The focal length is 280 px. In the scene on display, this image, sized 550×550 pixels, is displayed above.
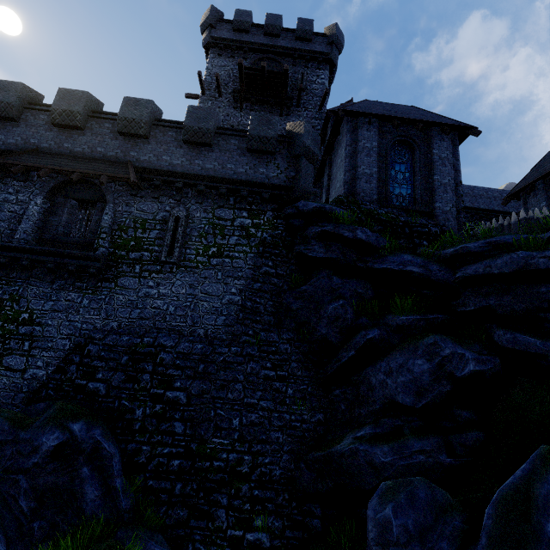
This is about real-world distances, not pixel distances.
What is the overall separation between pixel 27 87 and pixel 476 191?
35.3 meters

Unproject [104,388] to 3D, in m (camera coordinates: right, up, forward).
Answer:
(-6.26, -4.14, 10.09)

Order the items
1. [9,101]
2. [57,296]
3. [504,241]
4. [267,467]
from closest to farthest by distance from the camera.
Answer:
[504,241]
[267,467]
[57,296]
[9,101]

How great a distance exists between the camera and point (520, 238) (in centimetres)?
841

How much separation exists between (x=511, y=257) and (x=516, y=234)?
1655 mm

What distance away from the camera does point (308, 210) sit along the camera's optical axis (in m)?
11.7

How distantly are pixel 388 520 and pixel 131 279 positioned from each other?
449 inches

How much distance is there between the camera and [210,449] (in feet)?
31.6

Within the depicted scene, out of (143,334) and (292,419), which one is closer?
(292,419)

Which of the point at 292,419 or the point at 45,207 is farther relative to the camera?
the point at 45,207

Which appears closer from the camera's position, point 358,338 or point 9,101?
point 358,338

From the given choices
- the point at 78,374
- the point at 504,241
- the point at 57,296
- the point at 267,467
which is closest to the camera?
the point at 504,241

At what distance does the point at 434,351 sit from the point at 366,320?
9.28ft

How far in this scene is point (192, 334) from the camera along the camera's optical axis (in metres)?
11.3

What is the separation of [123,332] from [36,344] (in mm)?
3347

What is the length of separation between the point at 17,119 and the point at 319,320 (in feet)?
53.9

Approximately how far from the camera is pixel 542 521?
3.83 m

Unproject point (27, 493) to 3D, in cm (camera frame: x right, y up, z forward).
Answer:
(-669, -591, 743)

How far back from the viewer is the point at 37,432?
792cm

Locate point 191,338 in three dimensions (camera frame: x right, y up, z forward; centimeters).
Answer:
(-338, -254, 1108)

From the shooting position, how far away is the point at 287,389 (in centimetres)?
1034

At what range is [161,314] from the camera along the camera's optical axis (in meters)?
11.4

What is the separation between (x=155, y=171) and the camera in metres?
12.6
